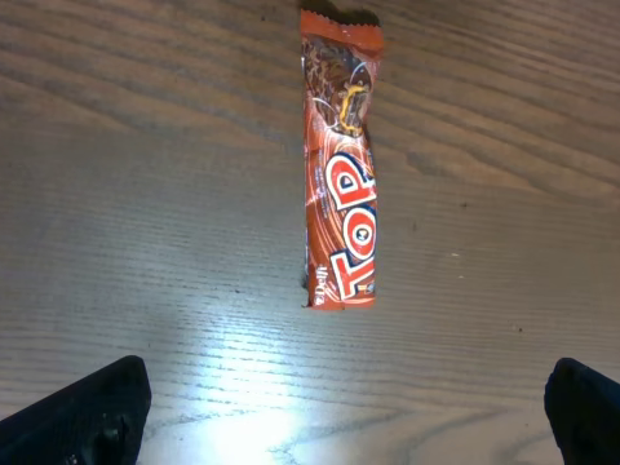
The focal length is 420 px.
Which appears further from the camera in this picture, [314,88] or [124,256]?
[124,256]

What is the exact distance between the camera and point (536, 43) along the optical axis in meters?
0.26

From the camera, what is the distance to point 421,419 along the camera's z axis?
1.051ft

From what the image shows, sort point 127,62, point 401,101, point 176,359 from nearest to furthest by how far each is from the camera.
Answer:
1. point 127,62
2. point 401,101
3. point 176,359

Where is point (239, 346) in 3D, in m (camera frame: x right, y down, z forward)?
(-0.047, 0.077, 0.288)

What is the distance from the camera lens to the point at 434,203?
27.9 centimetres

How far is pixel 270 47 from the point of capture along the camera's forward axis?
24.5cm

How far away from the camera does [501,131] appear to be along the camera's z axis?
272mm

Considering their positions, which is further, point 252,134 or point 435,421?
point 435,421

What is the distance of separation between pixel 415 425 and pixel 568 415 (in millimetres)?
266

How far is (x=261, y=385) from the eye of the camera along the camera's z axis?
29.7 centimetres

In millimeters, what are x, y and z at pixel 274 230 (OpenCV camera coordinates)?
(-22, -1, 271)

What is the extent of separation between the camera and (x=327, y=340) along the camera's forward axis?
0.966 ft

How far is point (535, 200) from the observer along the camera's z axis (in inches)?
11.27

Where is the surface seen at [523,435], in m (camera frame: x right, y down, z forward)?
(0.181, 0.172, 0.337)

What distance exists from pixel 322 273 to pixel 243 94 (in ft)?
0.38

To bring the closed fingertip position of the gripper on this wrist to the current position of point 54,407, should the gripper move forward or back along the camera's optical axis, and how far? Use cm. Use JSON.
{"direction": "back", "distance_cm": 2.0}

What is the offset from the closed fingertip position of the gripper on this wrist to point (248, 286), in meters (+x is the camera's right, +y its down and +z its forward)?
(-0.047, 0.001, 0.183)

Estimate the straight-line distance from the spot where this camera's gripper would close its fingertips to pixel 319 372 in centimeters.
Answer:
21.6

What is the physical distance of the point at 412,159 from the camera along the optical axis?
270 millimetres

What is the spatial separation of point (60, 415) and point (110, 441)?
0.02 metres

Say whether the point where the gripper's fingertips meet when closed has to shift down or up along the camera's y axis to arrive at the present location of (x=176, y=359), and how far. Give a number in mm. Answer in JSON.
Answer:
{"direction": "down", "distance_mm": 50}

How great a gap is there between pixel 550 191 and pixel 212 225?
235 mm

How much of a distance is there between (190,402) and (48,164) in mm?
174

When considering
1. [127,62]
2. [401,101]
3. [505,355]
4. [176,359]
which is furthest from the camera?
[505,355]

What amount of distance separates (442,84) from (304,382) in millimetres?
224
